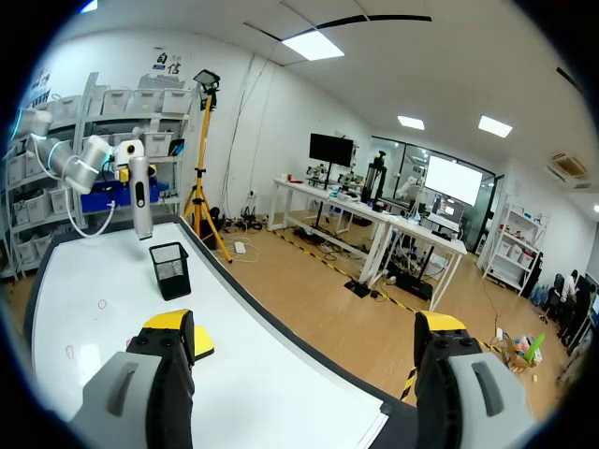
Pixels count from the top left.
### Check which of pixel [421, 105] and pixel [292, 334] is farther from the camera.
It would be pixel [421, 105].

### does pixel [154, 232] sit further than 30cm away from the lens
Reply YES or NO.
YES

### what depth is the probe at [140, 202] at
31.9cm.

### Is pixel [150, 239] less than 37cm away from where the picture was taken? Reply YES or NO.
NO

